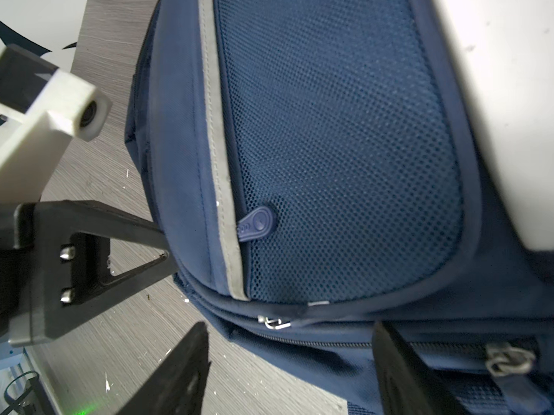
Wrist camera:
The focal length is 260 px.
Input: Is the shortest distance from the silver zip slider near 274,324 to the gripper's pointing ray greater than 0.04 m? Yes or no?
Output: No
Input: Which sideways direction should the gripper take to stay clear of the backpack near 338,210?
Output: Left
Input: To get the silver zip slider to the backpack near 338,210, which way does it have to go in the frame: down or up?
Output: Up
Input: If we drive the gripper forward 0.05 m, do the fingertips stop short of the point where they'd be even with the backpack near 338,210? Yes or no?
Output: No
